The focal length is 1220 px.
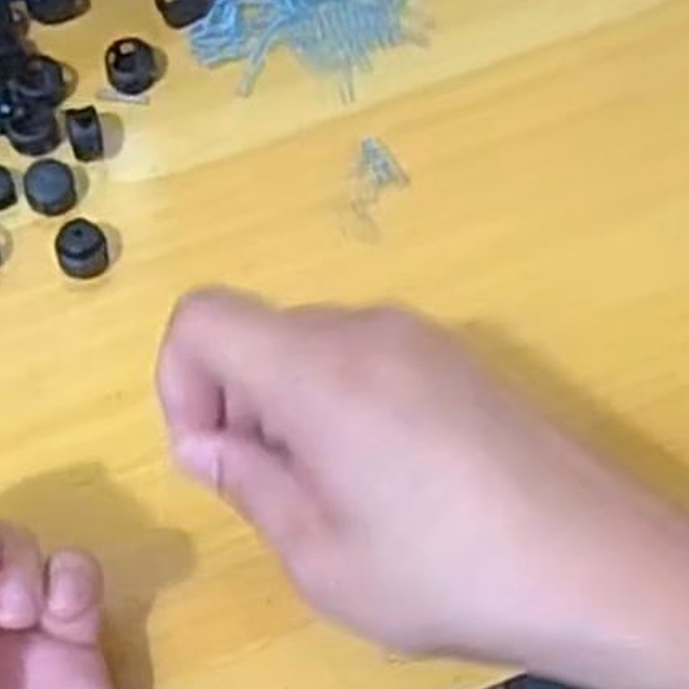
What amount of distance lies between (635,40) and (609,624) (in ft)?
0.854

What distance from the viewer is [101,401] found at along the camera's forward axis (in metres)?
0.391

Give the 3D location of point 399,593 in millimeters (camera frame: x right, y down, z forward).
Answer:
(13, 58, 282)

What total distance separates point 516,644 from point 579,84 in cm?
24.0

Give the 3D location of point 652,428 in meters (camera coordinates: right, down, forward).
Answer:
(0.097, 0.028, 0.400)

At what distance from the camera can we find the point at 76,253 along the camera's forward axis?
0.396 m

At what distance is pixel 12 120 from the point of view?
41.7 centimetres

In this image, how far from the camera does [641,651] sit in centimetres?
27.2

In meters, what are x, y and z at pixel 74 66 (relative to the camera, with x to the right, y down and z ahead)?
(-0.094, -0.095, 0.436)

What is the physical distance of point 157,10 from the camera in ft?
1.458

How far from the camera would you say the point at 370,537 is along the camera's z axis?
0.923ft

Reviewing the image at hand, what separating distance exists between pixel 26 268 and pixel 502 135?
16.9 centimetres

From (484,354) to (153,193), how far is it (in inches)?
4.87

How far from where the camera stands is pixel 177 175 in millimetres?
425

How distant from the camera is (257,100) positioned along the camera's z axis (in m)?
0.439

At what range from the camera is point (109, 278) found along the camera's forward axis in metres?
0.408

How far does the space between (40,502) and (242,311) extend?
11.0 centimetres

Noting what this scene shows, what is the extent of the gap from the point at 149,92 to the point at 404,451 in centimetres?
21.1
